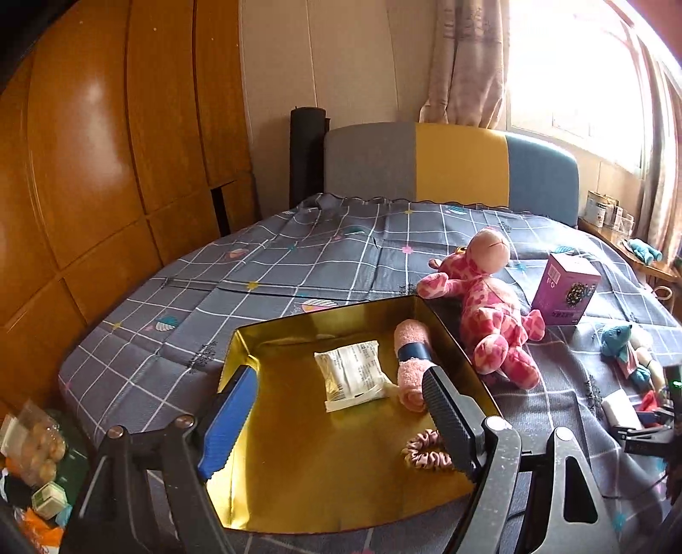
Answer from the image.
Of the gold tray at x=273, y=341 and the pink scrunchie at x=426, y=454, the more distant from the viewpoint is the gold tray.
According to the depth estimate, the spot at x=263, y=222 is 850 mm from the camera.
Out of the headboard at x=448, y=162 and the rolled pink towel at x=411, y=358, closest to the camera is the rolled pink towel.
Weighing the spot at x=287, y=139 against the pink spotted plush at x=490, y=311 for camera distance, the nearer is the pink spotted plush at x=490, y=311.
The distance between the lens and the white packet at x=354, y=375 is 288 mm.
